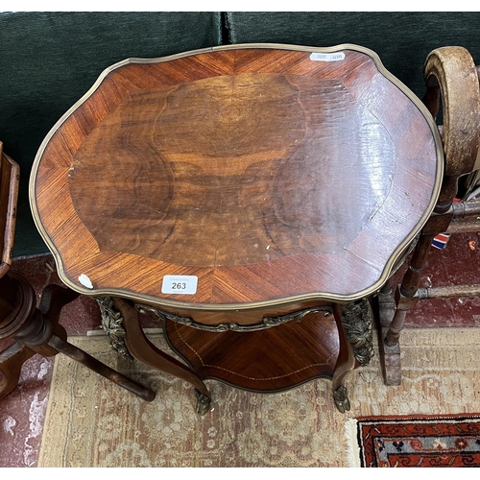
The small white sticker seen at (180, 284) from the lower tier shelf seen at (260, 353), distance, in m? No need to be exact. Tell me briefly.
About 0.6 m apart.
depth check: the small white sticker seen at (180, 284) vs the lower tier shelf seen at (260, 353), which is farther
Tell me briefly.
The lower tier shelf.
